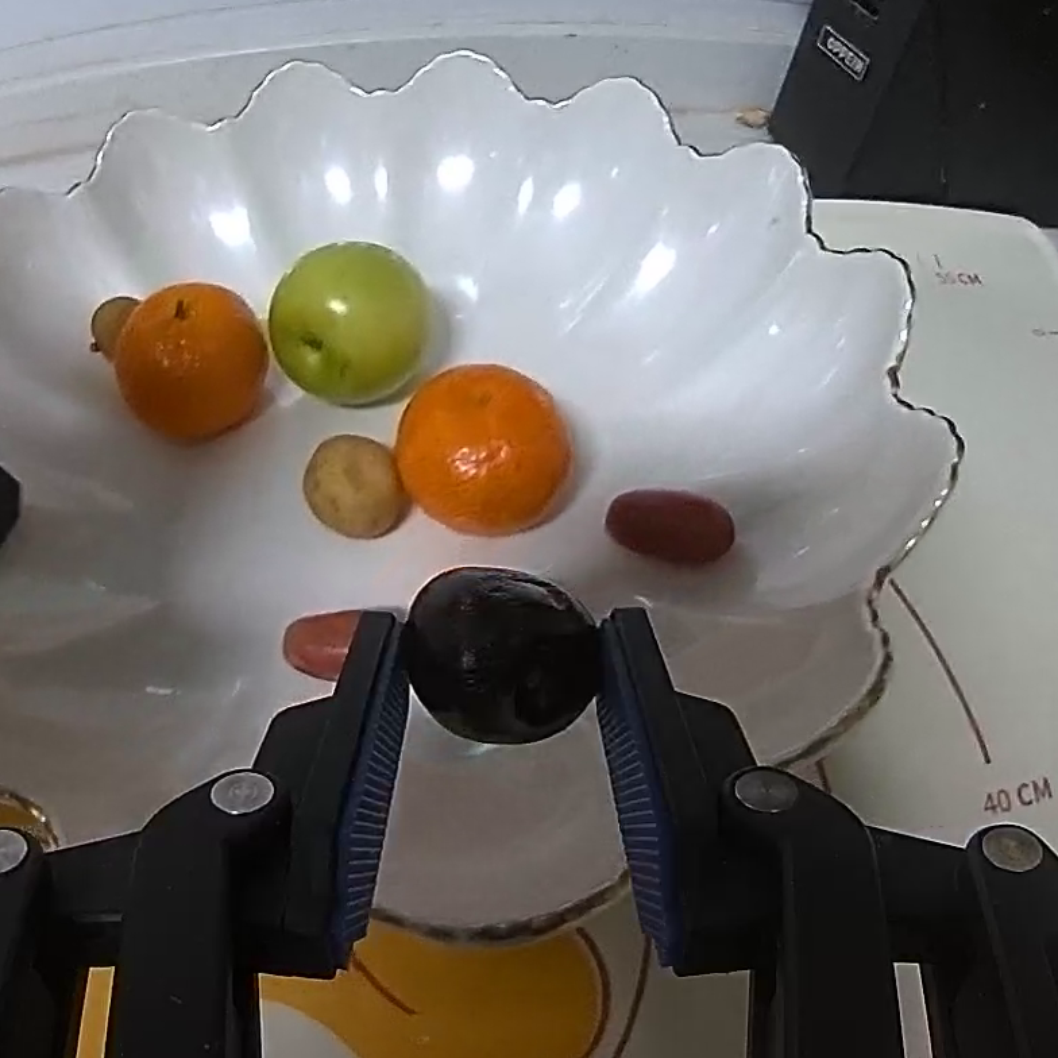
(1) width of the green apple?
Solution: About 5.0 cm.
(2) Do you think the green apple or the dark plum is closer to the camera?
Solution: The dark plum is closest.
(3) What's the distance from my viewpoint to the white scalloped bowl?
Solution: Its depth is about 24.2 cm.
